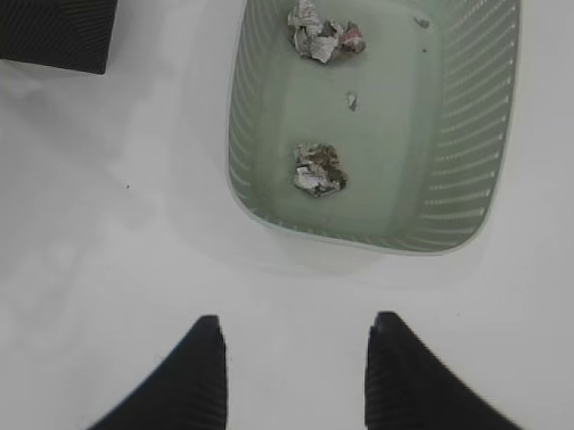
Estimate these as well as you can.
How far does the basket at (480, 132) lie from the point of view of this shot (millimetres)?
344 mm

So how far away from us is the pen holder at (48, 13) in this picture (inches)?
12.0 in

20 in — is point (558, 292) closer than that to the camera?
Yes

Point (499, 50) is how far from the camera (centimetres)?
33.8 cm

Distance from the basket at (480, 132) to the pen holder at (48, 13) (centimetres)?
25.6 cm

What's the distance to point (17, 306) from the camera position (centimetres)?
36.8 cm

